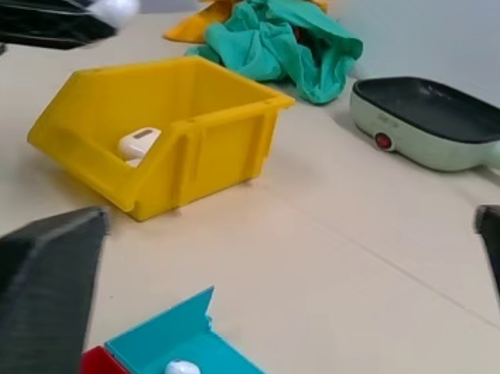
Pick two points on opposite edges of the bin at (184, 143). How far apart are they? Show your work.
Real span ≈ 18.1 cm
Endpoints: (63, 87), (255, 177)
Apparent span = √((255 − 63)² + (177 − 87)²) = 212 px
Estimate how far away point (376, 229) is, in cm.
49.8
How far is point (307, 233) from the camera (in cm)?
46.5
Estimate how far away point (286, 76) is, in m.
0.815
